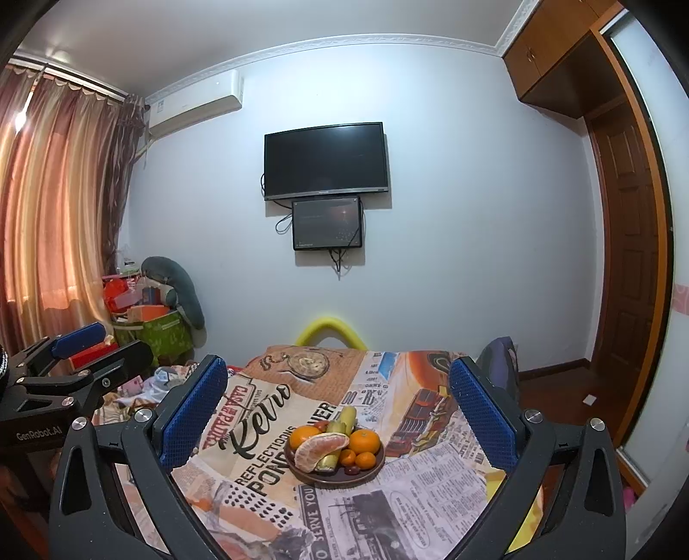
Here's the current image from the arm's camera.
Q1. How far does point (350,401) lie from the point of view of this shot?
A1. 651 millimeters.

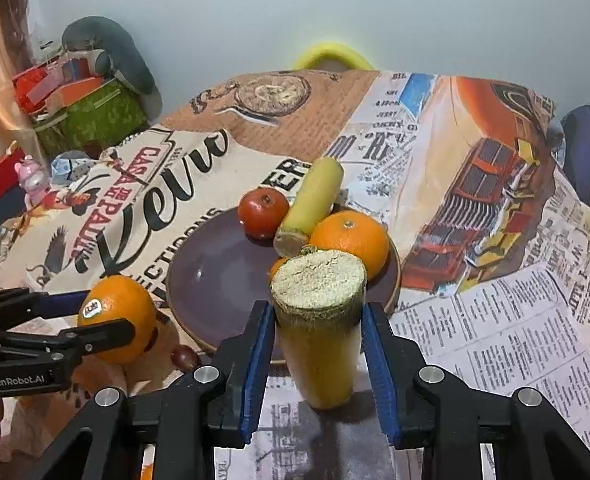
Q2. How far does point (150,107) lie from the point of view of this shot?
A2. 1534 millimeters.

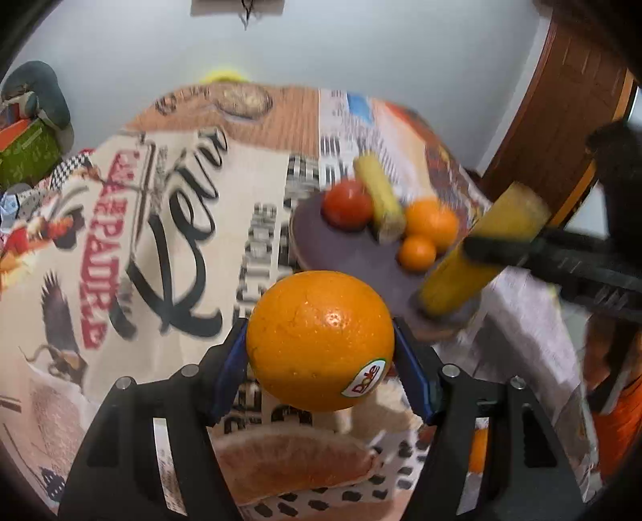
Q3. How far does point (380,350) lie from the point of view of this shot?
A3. 91 millimeters.

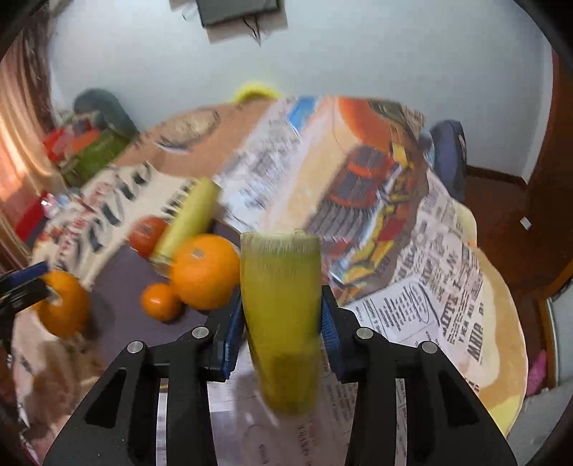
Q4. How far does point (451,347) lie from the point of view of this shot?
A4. 119 millimeters.

